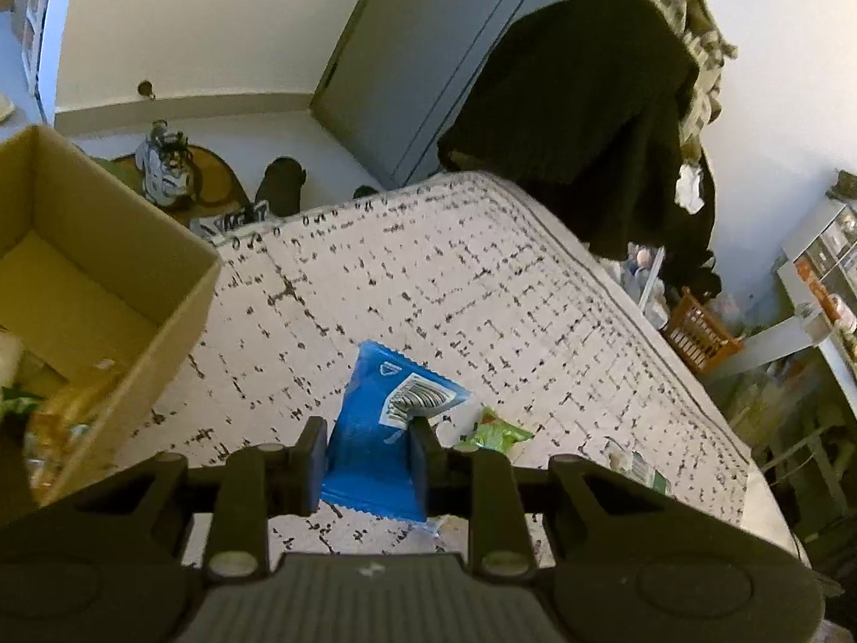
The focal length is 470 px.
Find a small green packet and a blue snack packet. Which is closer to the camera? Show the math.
Small green packet: pixel (496, 436), depth ≈ 31.4 cm
Blue snack packet: pixel (375, 400), depth ≈ 13.7 cm
Comparison: 13.7 < 31.4
Closer to the camera: blue snack packet
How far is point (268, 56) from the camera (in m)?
1.219
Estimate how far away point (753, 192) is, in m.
0.699
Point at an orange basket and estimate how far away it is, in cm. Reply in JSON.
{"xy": [699, 332], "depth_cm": 57.1}
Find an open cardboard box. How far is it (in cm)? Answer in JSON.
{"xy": [168, 332], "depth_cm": 19.1}
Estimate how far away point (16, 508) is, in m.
0.167
